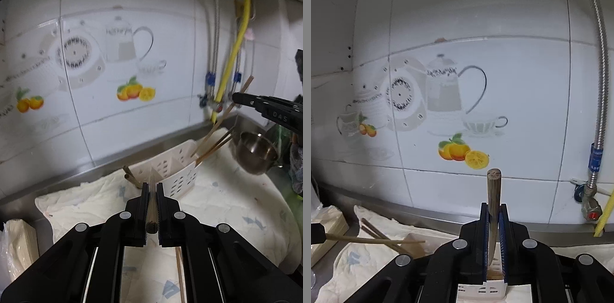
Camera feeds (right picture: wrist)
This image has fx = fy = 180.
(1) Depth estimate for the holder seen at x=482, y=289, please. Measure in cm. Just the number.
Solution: 26.5
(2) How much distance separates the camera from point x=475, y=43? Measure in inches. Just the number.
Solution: 10.4
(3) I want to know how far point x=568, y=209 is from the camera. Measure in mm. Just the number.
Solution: 318
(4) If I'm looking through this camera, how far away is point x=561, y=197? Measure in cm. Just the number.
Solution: 31.4
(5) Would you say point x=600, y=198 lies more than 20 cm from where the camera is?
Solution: yes
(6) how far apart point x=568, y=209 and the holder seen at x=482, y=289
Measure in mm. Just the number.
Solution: 238
